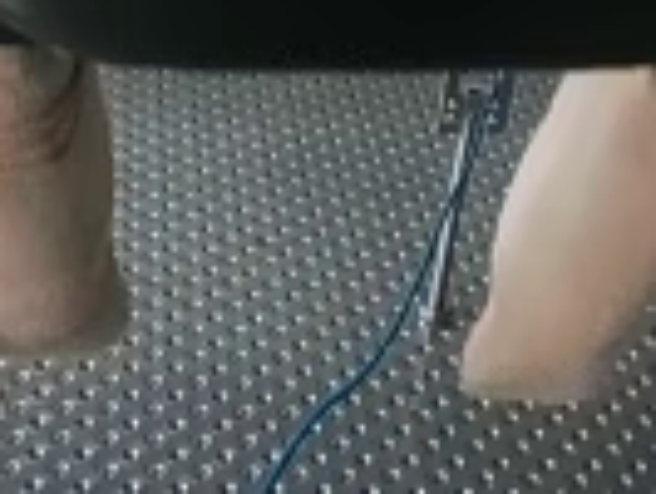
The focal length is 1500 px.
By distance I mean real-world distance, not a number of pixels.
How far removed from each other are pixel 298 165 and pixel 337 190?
0.104 feet

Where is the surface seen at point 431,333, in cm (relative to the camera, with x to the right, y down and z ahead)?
(5.0, 4.2, 73.0)

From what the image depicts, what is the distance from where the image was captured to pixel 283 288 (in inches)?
29.48

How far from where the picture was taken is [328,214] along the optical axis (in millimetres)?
811

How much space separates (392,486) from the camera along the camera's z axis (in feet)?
2.08

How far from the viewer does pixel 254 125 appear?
88.9 centimetres

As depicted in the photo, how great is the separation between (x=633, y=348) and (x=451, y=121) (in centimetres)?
23.2

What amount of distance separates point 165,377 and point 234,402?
34 mm

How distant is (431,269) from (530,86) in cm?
23.7

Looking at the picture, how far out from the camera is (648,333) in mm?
749

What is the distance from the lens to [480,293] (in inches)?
29.95

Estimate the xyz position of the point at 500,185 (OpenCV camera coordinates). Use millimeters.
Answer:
(98, -35, 857)

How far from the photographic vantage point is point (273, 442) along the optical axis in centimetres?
64.9

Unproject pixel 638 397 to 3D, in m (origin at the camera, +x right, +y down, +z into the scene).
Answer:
(0.143, 0.069, 0.705)

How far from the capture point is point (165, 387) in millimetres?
670

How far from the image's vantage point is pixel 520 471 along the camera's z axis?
0.65 metres
